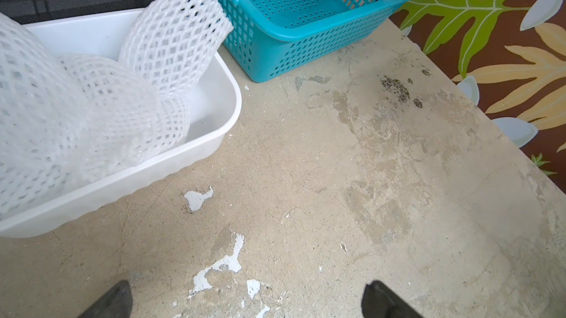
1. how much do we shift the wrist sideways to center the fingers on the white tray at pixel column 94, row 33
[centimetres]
left: 15
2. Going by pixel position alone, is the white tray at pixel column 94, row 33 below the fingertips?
no
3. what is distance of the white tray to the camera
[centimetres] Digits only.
23
